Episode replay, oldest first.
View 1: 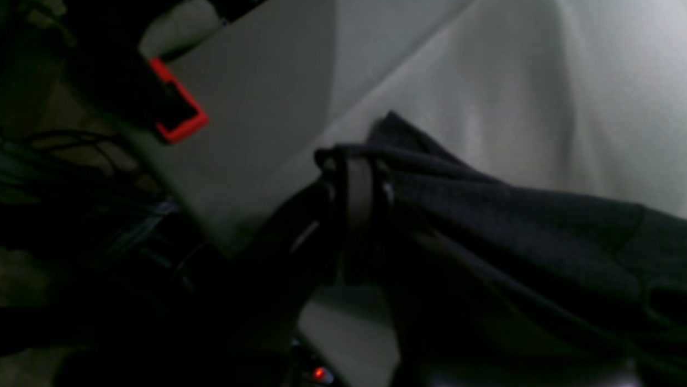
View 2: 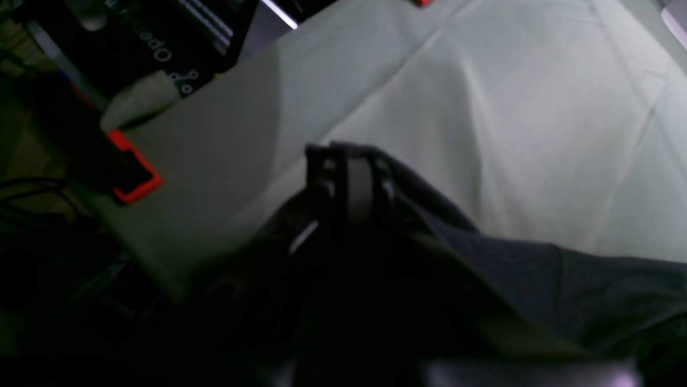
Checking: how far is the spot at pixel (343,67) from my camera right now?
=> 29.0 centimetres
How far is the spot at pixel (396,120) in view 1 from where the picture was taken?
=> 21.0 centimetres
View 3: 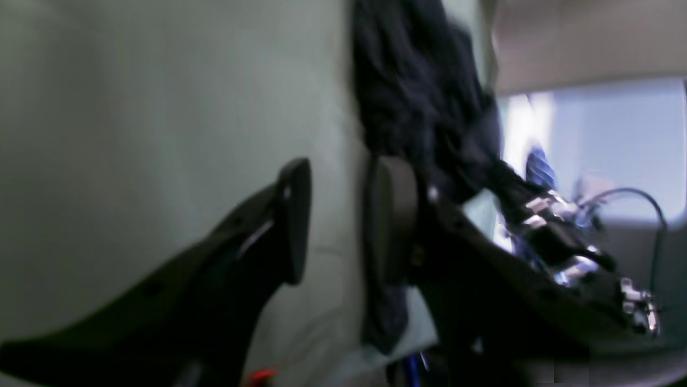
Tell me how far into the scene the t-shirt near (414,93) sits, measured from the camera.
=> 30.4 centimetres
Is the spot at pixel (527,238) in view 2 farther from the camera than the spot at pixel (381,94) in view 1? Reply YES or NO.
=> YES
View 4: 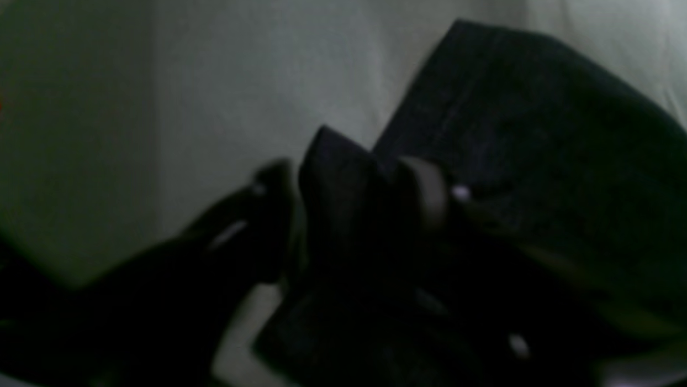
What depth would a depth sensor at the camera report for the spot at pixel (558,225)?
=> 13.2 centimetres
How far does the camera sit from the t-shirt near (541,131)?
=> 13.8 centimetres
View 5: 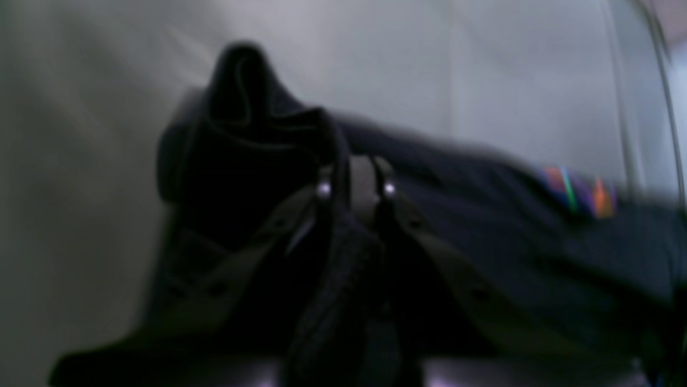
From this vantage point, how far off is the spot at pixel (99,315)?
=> 16.3 centimetres
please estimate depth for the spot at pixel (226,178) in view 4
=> 14.2 centimetres
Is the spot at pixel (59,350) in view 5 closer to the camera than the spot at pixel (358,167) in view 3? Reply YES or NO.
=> YES
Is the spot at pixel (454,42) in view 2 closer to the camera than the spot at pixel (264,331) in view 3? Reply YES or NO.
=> NO
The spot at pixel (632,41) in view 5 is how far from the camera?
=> 39.5 centimetres
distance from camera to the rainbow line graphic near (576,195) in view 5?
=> 27.5 centimetres
